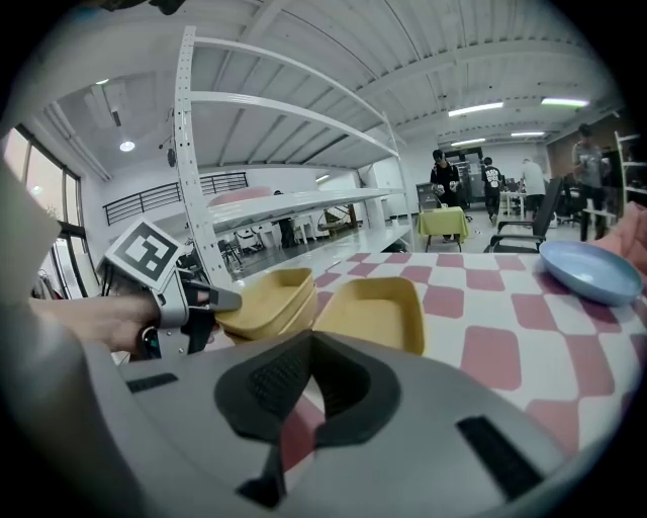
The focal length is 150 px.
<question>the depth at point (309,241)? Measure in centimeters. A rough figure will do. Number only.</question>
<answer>407</answer>
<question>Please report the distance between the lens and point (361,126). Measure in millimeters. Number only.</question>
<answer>1393</answer>
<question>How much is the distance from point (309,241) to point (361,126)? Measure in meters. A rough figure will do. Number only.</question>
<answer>2.96</answer>
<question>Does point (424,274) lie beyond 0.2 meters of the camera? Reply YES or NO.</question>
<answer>YES</answer>
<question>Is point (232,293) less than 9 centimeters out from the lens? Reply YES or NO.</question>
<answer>NO</answer>
